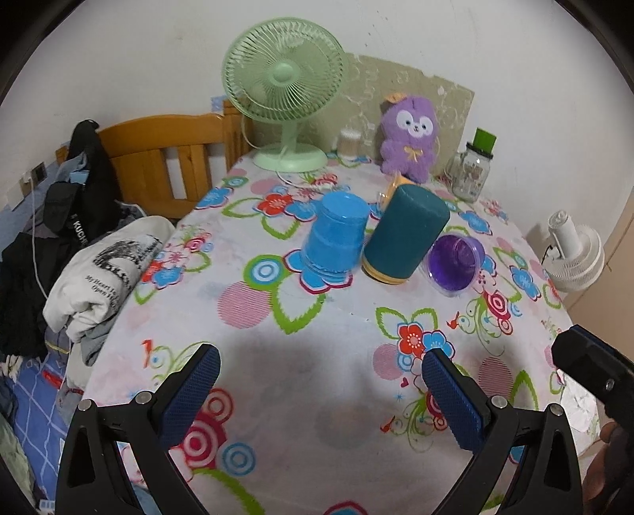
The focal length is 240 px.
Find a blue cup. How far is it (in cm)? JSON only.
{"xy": [333, 245], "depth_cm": 25.4}
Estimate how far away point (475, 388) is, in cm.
7.1
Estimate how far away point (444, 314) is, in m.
0.260
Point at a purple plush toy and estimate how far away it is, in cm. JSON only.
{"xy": [410, 126], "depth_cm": 44.8}
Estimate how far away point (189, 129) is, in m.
0.508
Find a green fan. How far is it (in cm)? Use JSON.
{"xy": [285, 68], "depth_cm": 28.2}
